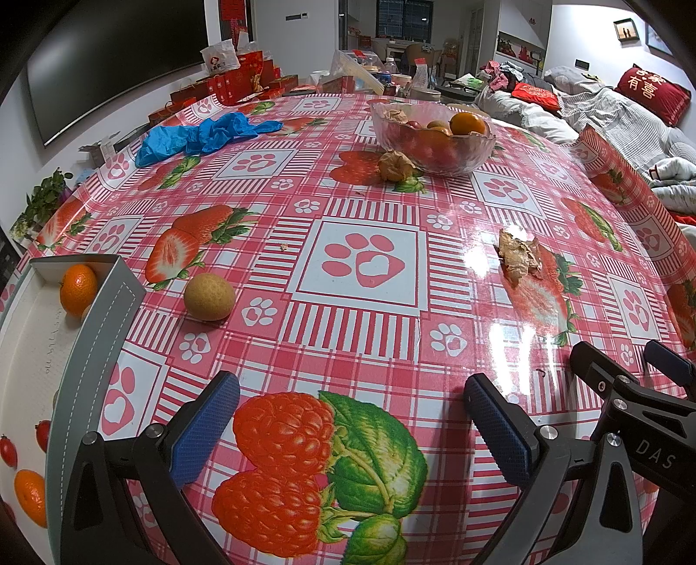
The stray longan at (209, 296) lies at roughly 11.7 cm from the camera.
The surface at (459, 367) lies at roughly 11.8 cm from the camera.
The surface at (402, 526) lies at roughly 7.6 cm from the camera.
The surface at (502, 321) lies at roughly 13.2 cm from the camera.
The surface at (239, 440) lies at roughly 9.7 cm from the camera.
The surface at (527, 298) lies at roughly 14.2 cm from the camera.
